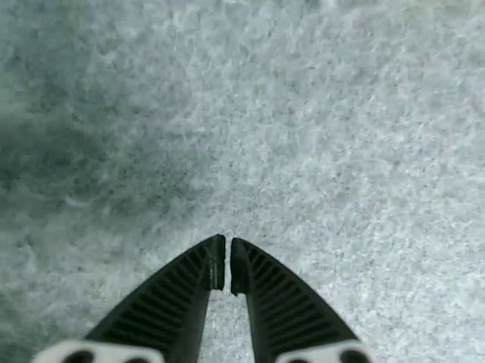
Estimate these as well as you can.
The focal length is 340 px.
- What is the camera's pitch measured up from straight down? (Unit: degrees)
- 7 deg
